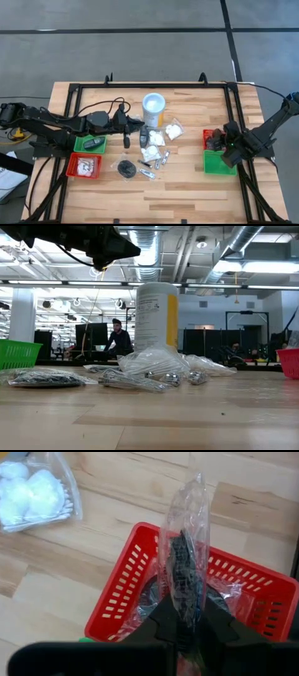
[request] How long would a straight line from the surface at [79, 512] to the red tray at [128, 609] be? Round it. Reply in plain English.
[reply] The 3D distance between the surface at [79, 512] and the red tray at [128, 609] comes to 5 in.
[request] What's the camera depth reading for the red tray at [128, 609]? Round it. Reply in plain English.
[reply] In camera coordinates, the red tray at [128, 609] has a depth of 8 in.
[request] Camera distance of the surface at [62, 618]? Round it. Reply in plain English.
[reply] From the lens, the surface at [62, 618] is about 9 in away.
[request] How far are the surface at [59, 578] and the surface at [51, 620] from each other? Round it. Reply in plain English.
[reply] Measured in 3D, the distance from the surface at [59, 578] to the surface at [51, 620] is 2 in.
[request] Need depth of the surface at [51, 620] from the camera. Round it. Reply in plain English.
[reply] From where the picture was taken, the surface at [51, 620] is about 9 in away.
[request] Depth estimate for the surface at [79, 512], please. Round it. Reply in plain English.
[reply] In camera coordinates, the surface at [79, 512] has a depth of 10 in.
[request] Less than 6 in from the camera: is that where the surface at [290, 495] is?
[reply] No.
